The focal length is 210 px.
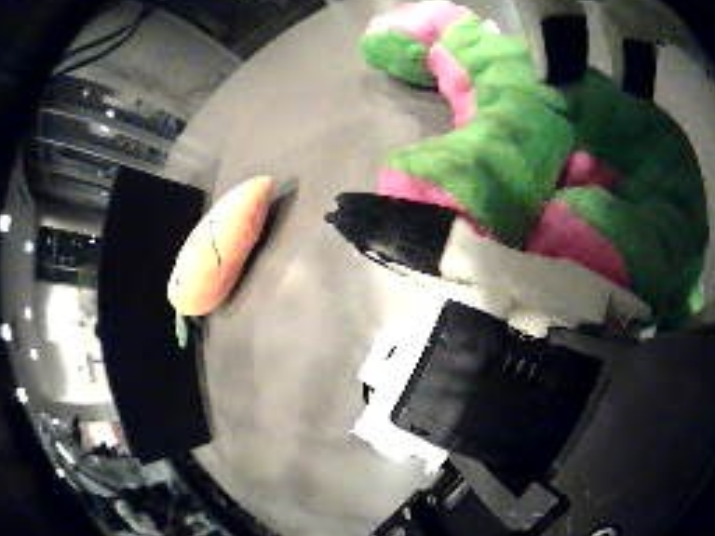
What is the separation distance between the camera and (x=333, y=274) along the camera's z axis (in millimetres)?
140

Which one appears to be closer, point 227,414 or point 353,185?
point 353,185

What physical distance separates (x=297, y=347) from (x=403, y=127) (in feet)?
0.576

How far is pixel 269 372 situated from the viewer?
165mm

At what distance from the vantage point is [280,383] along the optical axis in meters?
0.158

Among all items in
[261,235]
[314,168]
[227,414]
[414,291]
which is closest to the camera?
[414,291]

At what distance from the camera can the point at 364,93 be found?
0.481 ft

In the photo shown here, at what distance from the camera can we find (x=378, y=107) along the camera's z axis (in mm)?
137

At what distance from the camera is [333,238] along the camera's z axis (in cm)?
14.3

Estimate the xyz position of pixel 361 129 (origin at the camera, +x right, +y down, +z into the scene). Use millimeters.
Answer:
(1, -105, 142)

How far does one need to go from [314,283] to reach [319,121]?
14.4cm

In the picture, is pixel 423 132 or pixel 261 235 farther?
pixel 261 235

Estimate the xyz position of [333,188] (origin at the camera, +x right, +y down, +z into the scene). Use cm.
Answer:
(-1.8, -5.8, 14.8)

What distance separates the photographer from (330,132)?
0.516 feet

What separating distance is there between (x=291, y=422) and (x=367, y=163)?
0.212 metres

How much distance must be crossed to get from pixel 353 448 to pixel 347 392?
4.6cm

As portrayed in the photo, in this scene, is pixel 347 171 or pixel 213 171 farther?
pixel 213 171

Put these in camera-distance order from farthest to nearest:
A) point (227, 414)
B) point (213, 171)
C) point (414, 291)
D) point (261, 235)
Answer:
point (213, 171)
point (227, 414)
point (261, 235)
point (414, 291)

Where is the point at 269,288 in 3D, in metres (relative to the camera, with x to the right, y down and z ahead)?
(-0.074, 0.017, 0.171)

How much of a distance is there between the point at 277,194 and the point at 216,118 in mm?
367

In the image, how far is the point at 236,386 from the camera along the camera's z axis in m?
0.193

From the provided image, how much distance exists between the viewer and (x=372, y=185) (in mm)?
132

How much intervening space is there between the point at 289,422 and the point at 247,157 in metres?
0.281
